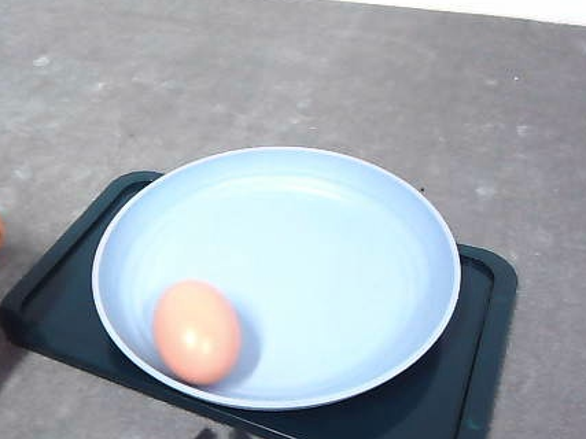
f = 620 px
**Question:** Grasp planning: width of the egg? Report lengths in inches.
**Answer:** ~1.7 inches

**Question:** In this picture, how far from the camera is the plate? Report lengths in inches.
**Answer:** ~14.4 inches

